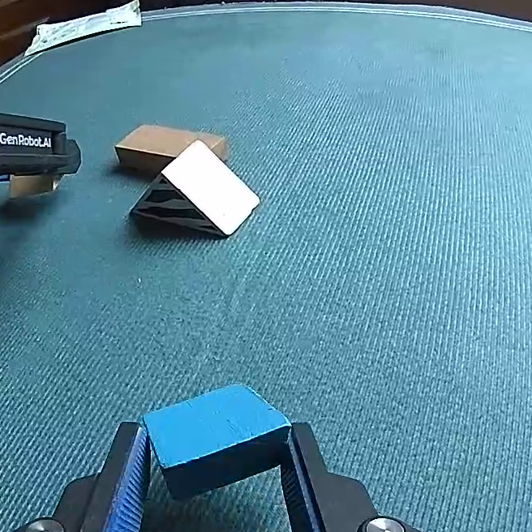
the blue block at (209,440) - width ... 3 centimeters
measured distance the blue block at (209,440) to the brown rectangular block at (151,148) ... 19 centimeters
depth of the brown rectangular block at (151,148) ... 26 centimeters
